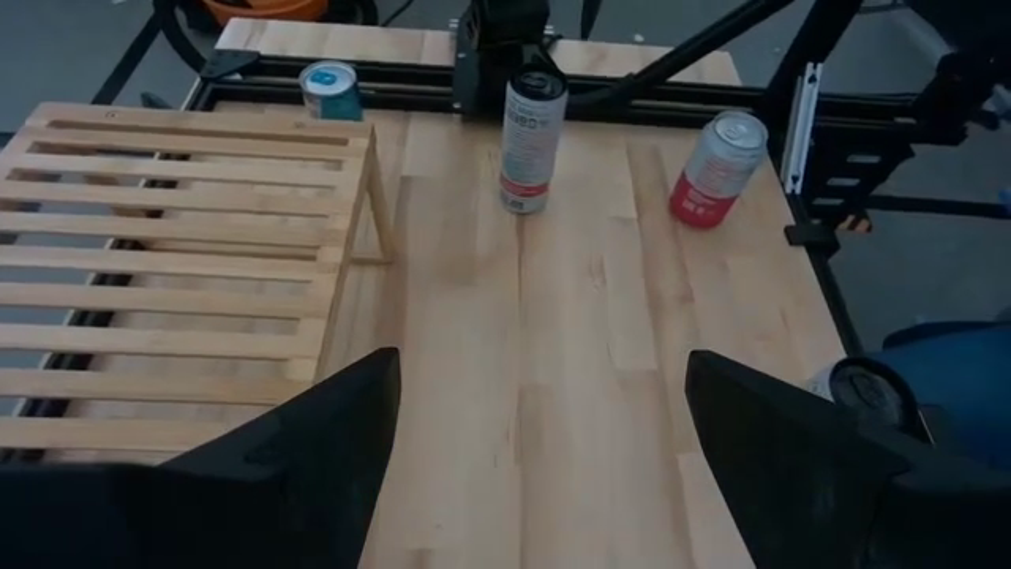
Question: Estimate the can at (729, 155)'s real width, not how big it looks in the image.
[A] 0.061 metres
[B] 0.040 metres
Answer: [A]

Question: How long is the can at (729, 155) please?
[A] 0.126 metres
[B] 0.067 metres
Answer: [A]

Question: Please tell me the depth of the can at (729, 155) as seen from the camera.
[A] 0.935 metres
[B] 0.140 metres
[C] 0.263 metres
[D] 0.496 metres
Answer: [D]

